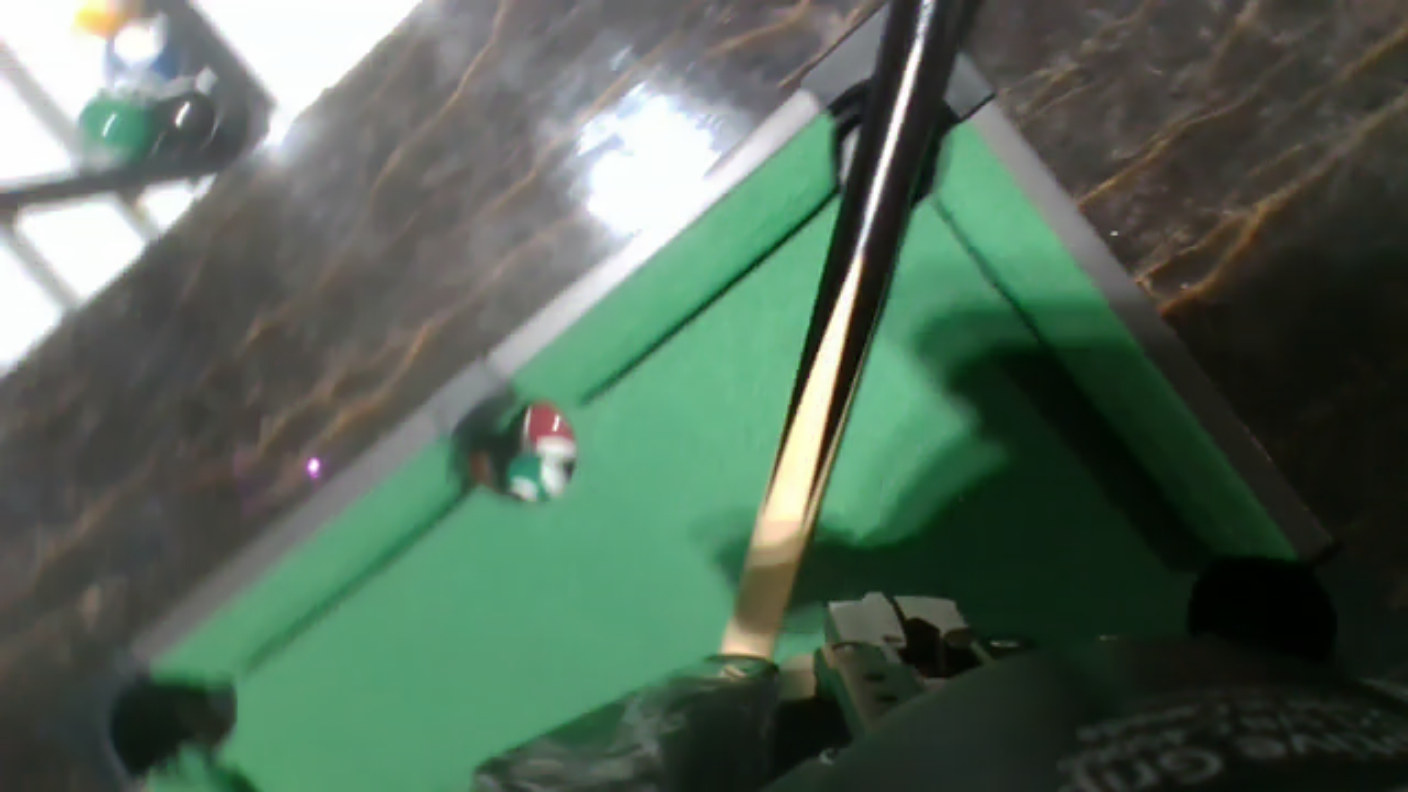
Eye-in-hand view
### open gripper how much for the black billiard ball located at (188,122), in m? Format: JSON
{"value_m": 0.022}

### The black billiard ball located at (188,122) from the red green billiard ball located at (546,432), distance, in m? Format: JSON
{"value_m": 0.170}

